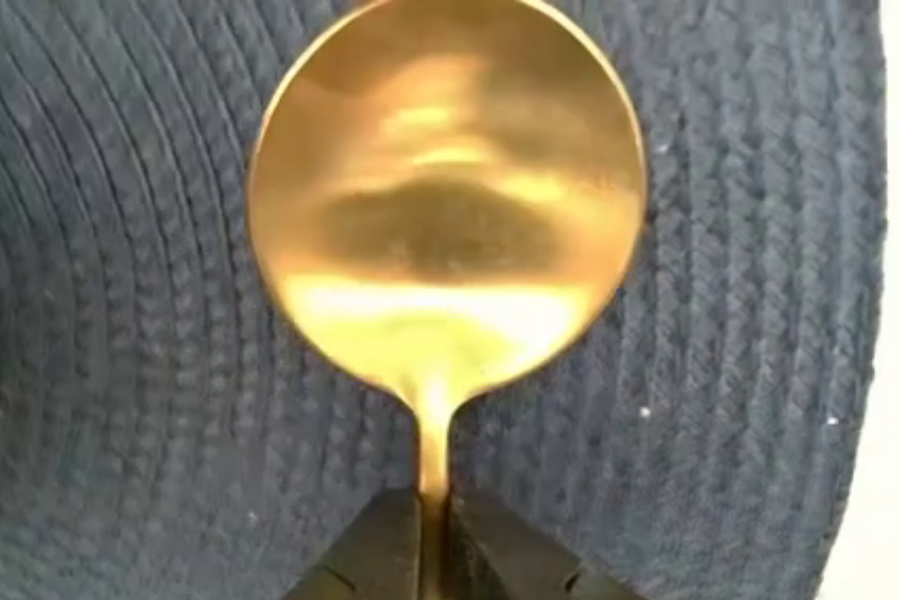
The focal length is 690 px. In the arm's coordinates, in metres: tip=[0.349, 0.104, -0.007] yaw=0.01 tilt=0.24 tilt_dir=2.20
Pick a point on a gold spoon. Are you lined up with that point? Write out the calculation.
Gold spoon: pixel (441, 202)
Spot straight below the gripper: (440, 494)
Gap right in the picture ≈ 0.000 m
Gap up in the picture ≈ 0.045 m
Picture right, in the arm's axes = (cos(yaw), sin(yaw)) = (cos(0.01), sin(0.01)) = (1.000, 0.010)
Picture up, in the arm's axes = (-sin(yaw), cos(yaw)) = (-0.010, 1.000)
Move = gap right * picture right + gap up * picture up = 0.000 * (1.000, 0.010) + 0.045 * (-0.010, 1.000) = (0.000, 0.045) m
Target = tip + move = (0.349, 0.104) + (0.000, 0.045) = (0.349, 0.149) m
Length of the move = sqrt(0.000^2 + 0.045^2) = 0.045 m
Lined up (within 0.02 m)? 0.045 >= 0.02, so no
